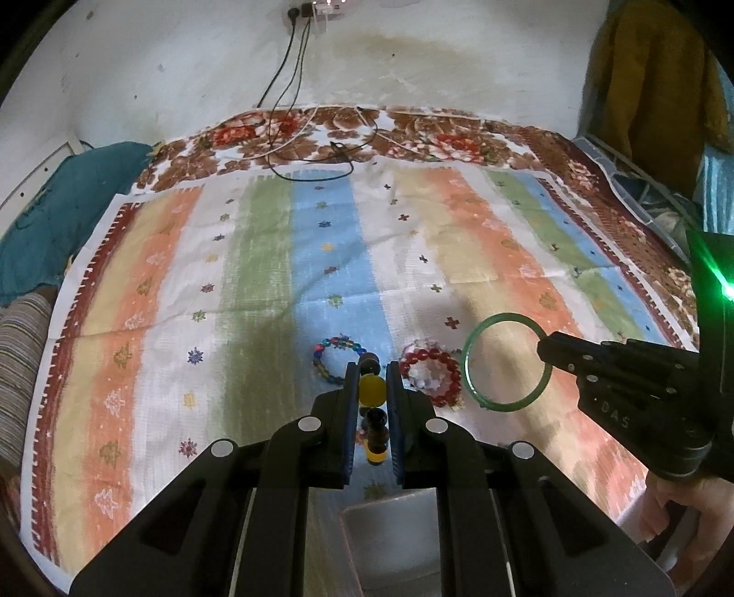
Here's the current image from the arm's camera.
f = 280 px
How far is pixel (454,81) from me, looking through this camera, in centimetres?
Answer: 72.1cm
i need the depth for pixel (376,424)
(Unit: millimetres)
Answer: 108mm
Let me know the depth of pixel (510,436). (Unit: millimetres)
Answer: 262mm
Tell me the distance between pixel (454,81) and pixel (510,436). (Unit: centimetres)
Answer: 103.1cm
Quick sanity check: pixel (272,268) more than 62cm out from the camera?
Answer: no
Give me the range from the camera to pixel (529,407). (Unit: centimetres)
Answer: 28.4cm
